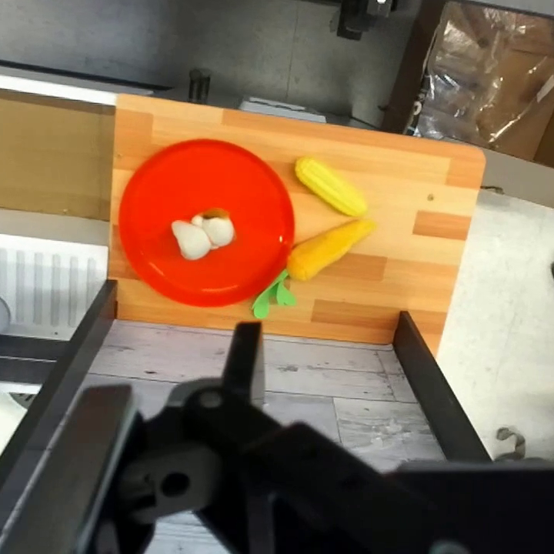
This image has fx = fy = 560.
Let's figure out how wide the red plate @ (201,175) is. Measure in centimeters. About 18.4 cm, judging by the image.
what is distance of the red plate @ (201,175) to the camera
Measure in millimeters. Depth: 592 mm.
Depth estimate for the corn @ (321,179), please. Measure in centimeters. It's about 57.7 cm away.
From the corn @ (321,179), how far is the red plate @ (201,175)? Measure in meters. Roughly 0.126 m in a straight line.
